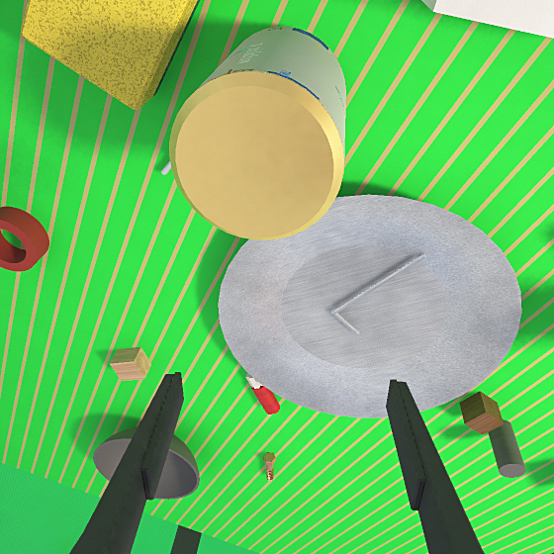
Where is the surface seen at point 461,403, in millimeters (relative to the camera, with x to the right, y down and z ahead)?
(169, 115, 418)

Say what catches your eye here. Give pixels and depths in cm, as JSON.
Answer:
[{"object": "plug", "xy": [264, 396], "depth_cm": 43.1}, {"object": "cylinder", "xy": [507, 451], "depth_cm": 40.2}, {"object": "hex key", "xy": [372, 289], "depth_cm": 34.3}, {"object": "cube", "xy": [481, 413], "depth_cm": 39.4}, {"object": "block", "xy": [131, 364], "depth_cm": 41.9}, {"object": "plate", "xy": [397, 323], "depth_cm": 36.8}]

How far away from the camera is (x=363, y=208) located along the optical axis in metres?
0.29

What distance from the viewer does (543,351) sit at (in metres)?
0.37

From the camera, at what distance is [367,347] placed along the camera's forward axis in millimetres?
388

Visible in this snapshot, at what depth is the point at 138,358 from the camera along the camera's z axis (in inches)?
16.71

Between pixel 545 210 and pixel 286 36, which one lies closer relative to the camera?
pixel 286 36

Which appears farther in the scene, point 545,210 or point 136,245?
point 136,245

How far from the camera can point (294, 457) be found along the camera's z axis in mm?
509

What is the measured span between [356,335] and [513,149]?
7.12 inches

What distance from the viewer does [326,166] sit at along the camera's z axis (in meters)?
0.18

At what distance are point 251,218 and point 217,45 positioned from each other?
126mm

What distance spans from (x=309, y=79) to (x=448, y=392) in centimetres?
30.0

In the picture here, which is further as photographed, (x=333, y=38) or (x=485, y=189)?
(x=485, y=189)

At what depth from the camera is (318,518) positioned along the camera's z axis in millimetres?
587

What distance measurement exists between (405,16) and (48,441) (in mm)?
577

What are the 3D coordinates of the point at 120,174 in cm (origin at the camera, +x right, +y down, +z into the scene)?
(-11.1, -7.2, 32.3)

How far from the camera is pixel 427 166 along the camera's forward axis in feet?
0.96
